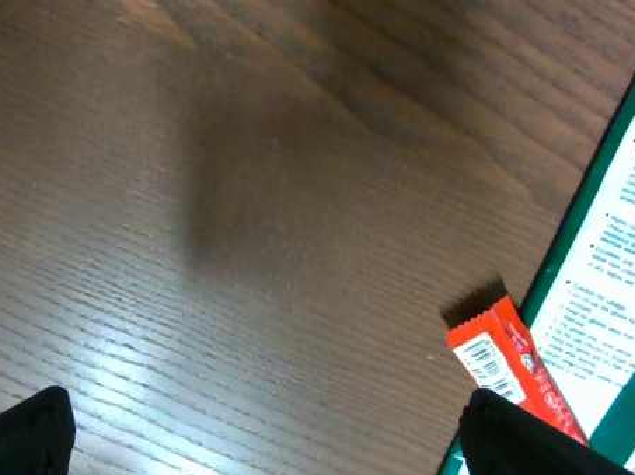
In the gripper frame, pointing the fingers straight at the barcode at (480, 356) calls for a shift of 9 centimetres to the right and 5 centimetres down.
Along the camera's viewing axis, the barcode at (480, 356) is 19 centimetres out.
